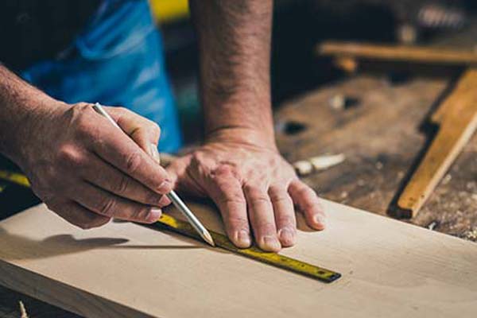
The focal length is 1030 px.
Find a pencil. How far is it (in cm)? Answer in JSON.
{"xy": [169, 195], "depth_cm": 93.6}
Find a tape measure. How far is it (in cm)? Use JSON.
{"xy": [251, 250], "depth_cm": 92.9}
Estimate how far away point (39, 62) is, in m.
1.283
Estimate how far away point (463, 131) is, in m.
1.199
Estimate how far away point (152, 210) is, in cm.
92.5
